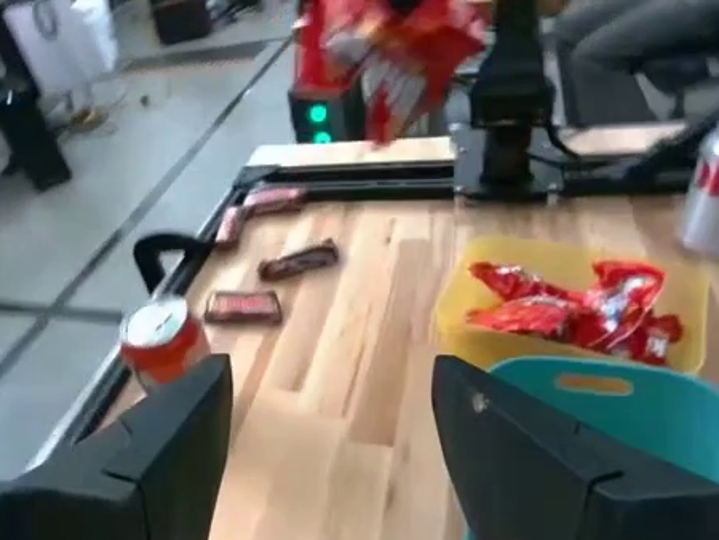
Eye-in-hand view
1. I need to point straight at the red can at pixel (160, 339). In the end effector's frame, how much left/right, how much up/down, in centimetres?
left: 10.9 cm and down: 11.2 cm
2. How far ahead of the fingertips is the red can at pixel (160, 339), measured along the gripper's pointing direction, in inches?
10.2 in
